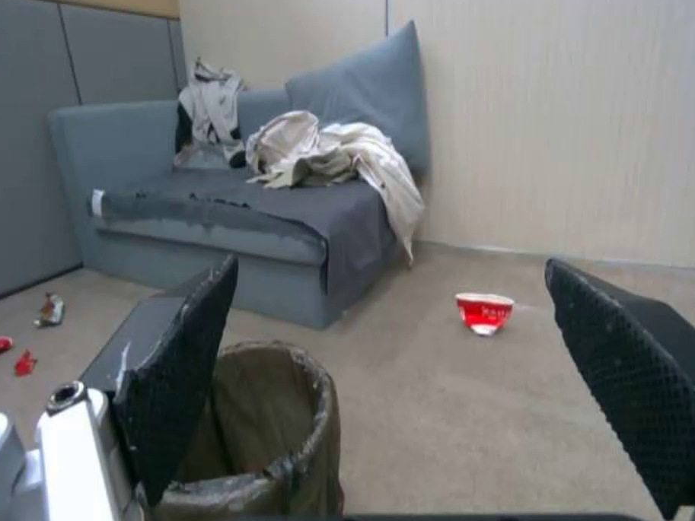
Question: Tell me how much more distant the spot at pixel (199, 22) is than the spot at pixel (457, 246). [cm] Round it.
Answer: 37

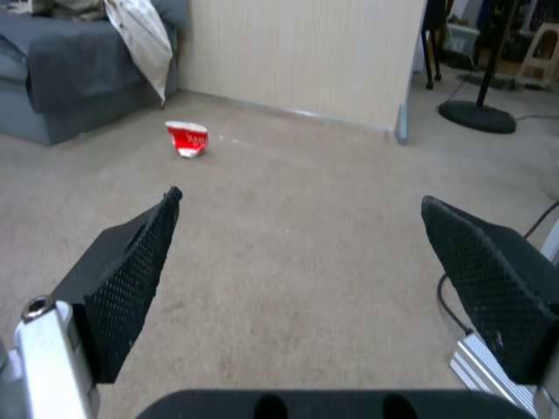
Question: Tell me how much more distant the spot at pixel (152, 134) is than the spot at pixel (181, 279). [cm] Round it.
Answer: 53

